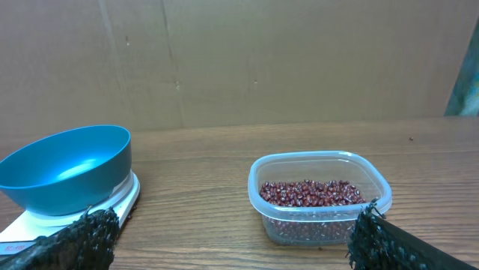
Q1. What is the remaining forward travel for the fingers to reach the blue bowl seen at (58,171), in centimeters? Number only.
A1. 25.5

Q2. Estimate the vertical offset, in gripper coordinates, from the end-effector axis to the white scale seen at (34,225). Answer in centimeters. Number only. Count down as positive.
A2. 17.4

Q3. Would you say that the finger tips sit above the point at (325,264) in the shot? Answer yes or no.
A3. yes

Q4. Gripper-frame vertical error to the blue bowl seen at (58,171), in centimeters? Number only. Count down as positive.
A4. 14.5

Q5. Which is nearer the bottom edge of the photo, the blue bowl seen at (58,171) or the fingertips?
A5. the fingertips

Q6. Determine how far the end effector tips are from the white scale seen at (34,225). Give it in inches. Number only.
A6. 14.4

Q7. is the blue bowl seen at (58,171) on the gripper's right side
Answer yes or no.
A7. no

